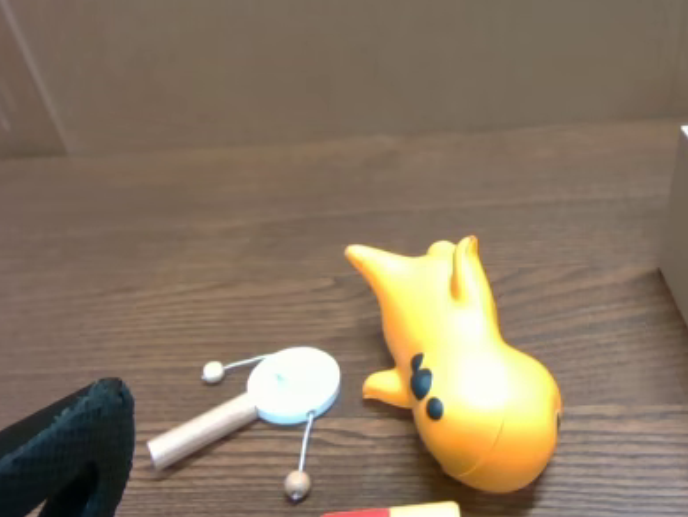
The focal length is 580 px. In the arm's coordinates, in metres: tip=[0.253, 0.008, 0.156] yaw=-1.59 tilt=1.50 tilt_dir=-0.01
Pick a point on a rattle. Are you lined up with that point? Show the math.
Rattle: pixel (296, 378)
Going straight down, the gripper lands: below the image
Gap right in the image ≈ -0.079 m
Gap up in the image ≈ 0.159 m
Image right, in the arm's axes = (cos(yaw), sin(yaw)) = (cos(-1.59), sin(-1.59)) = (-0.019, -1.000)
Image up, in the arm's axes = (-sin(yaw), cos(yaw)) = (1.000, -0.019)
Move = gap right · image right + gap up · image up = -0.079 · (-0.019, -1.000) + 0.159 · (1.000, -0.019) = (0.161, 0.076) m
Target = tip + move = (0.253, 0.008) + (0.161, 0.076) = (0.414, 0.084) m
Distance to move = √(0.161² + 0.076²) = 0.178 m
Lined up (within 0.02 m)? 0.178 ≥ 0.02, so no
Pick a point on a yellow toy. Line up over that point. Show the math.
Yellow toy: pixel (476, 388)
Going straight down, the gripper lands: below the image
Gap right in the image ≈ 0.016 m
Gap up in the image ≈ 0.102 m
Image right, in the arm's axes = (cos(yaw), sin(yaw)) = (cos(-1.59), sin(-1.59)) = (-0.019, -1.000)
Image up, in the arm's axes = (-sin(yaw), cos(yaw)) = (1.000, -0.019)
Move = gap right · image right + gap up · image up = 0.016 · (-0.019, -1.000) + 0.102 · (1.000, -0.019) = (0.102, -0.018) m
Target = tip + move = (0.253, 0.008) + (0.102, -0.018) = (0.355, -0.010) m
Distance to move = √(0.102² + (-0.018)²) = 0.104 m
Lined up already (within 0.02 m)? 0.104 ≥ 0.02, so no
